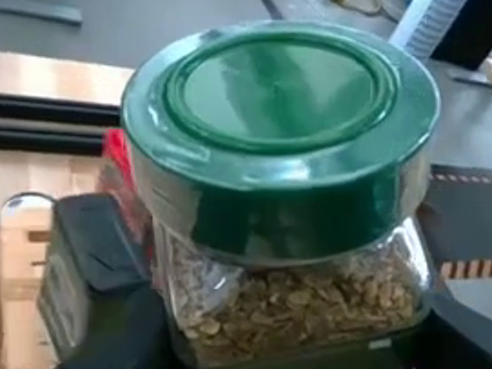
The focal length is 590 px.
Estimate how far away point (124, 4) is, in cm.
251.8
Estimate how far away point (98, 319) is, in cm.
25.4
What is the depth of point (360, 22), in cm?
313.4
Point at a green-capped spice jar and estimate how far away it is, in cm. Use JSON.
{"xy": [282, 108], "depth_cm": 8.2}
